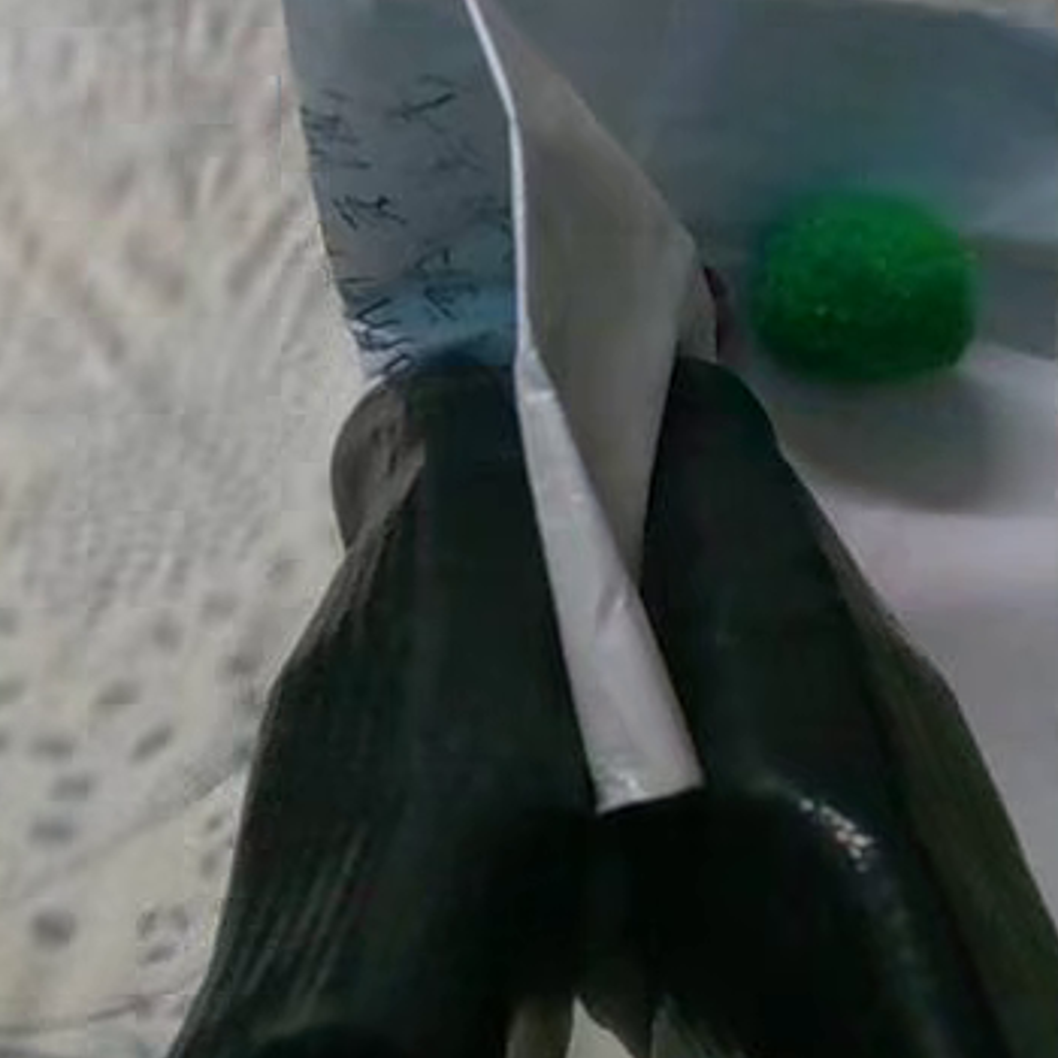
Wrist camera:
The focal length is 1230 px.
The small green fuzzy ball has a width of 2.0 cm.
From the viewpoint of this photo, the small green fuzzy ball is 10.9 cm away.
